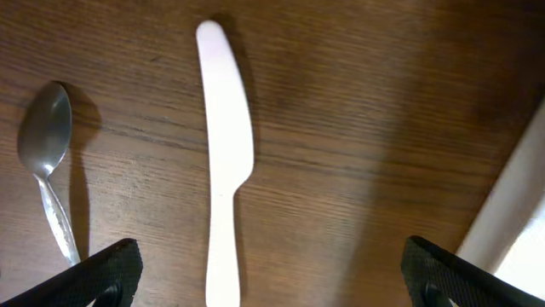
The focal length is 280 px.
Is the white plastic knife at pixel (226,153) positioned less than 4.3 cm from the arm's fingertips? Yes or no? no
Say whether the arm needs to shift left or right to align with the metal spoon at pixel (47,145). left
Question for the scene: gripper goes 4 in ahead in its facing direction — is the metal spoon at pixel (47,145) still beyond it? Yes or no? no
